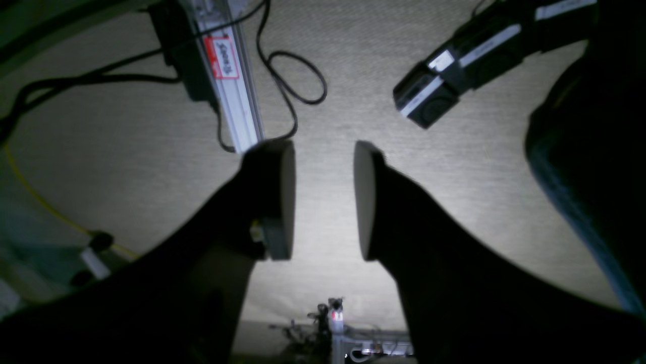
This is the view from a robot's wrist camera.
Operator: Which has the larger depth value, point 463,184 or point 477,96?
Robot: Point 463,184, by depth.
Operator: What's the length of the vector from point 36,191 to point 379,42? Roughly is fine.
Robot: 1.21 meters or so.
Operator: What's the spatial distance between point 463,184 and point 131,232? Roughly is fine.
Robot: That's roughly 1.19 meters.
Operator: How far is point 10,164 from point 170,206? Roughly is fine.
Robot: Roughly 0.50 meters.
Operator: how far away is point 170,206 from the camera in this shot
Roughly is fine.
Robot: 0.96 meters.
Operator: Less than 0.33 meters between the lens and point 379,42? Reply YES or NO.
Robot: NO
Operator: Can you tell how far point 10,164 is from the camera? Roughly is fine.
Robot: Roughly 0.87 meters from the viewpoint.
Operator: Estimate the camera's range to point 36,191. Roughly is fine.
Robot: 0.94 meters from the camera.
